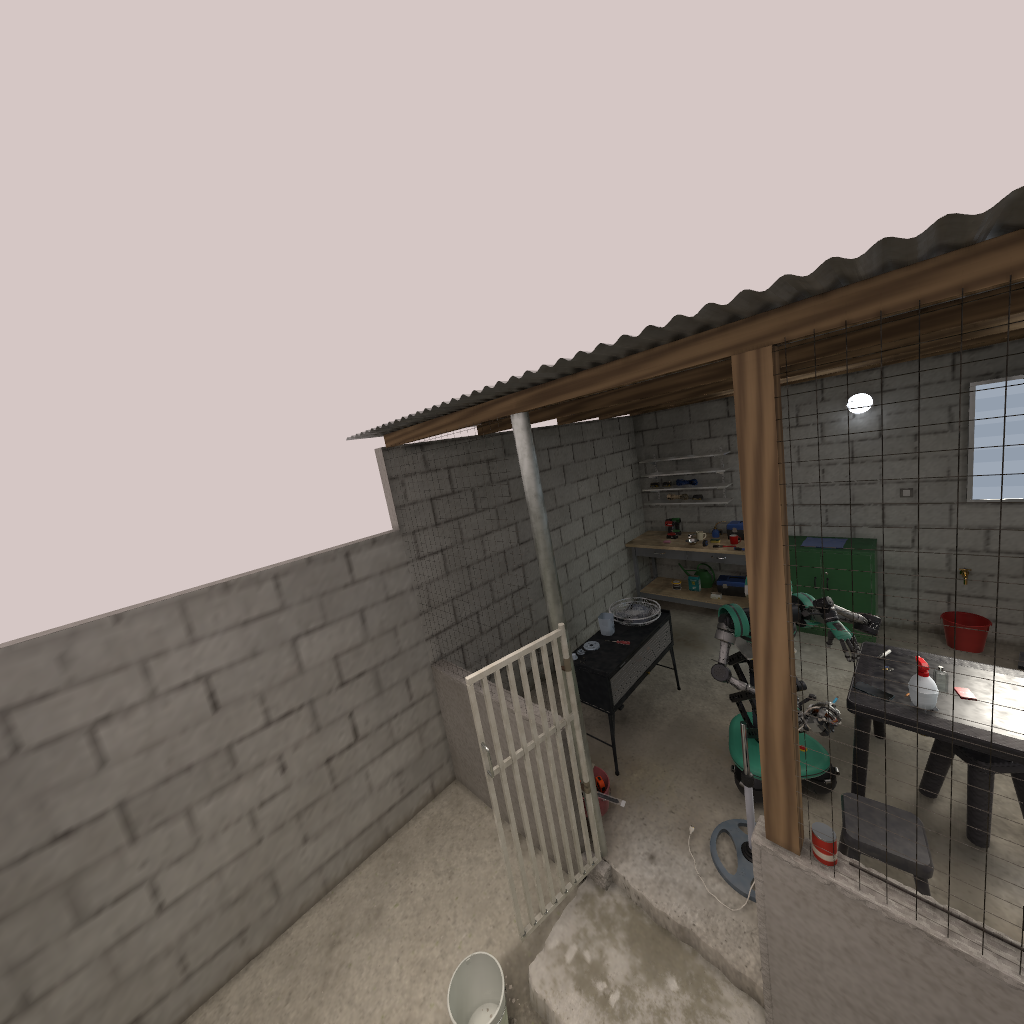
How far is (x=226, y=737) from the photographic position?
80.43 inches

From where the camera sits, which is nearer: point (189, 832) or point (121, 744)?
point (121, 744)

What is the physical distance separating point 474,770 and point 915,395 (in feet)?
15.678

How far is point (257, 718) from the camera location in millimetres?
2141

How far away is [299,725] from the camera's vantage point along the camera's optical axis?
7.508 feet

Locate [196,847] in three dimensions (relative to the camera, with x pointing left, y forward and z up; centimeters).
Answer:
(162.5, 195.5, -172.8)

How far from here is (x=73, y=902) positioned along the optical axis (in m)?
1.668

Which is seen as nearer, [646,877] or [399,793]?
[646,877]

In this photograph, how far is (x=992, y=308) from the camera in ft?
4.177

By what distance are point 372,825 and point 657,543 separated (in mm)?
3861

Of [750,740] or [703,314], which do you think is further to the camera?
[750,740]

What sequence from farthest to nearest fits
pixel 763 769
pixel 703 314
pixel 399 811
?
1. pixel 399 811
2. pixel 763 769
3. pixel 703 314

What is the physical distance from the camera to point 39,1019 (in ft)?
5.253

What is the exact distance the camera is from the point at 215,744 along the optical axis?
2010 millimetres

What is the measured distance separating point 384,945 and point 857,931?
2262 millimetres

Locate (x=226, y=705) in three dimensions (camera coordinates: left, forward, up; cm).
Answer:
(153.5, 204.1, -104.0)

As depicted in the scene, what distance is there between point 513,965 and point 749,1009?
1059 mm

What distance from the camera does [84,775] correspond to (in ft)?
5.537

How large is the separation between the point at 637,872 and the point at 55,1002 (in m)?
2.676

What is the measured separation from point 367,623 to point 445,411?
155.4cm

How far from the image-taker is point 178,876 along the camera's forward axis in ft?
6.259

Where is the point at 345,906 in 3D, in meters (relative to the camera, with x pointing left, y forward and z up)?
(1.013, 2.308, -2.399)

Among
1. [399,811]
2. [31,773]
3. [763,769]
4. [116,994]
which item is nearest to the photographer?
[763,769]
